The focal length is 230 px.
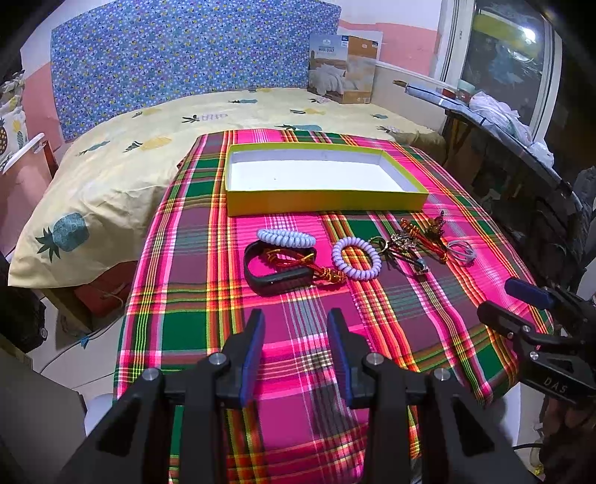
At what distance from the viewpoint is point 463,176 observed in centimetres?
103.8

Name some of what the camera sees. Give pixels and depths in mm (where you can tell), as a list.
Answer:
- cluttered shelf (503,123)
- cardboard package (341,69): 1076 mm
- empty yellow box (324,203): 262 mm
- black band (276,281)
- pineapple sheet (112,168): 449 mm
- grey cord bracelet (462,253)

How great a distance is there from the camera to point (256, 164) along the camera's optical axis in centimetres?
33.9

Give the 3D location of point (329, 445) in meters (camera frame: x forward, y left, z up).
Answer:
(0.111, -0.023, -0.125)

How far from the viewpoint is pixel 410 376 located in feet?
0.229

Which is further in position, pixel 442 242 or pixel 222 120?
pixel 222 120

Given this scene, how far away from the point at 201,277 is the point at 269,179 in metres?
0.179

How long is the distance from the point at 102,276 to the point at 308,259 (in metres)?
0.660

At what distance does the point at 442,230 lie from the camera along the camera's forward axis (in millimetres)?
261

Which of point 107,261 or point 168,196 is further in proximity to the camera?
point 107,261

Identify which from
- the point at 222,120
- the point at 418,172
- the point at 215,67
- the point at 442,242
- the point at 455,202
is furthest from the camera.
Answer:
the point at 215,67

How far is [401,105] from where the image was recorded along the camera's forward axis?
1172 mm

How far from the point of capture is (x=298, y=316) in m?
0.179

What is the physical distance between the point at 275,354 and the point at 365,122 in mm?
1109

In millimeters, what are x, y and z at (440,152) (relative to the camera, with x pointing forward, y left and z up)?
(1021, -838, 595)

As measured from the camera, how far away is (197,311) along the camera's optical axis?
16.9 cm

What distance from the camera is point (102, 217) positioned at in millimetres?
378

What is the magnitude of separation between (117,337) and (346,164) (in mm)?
836
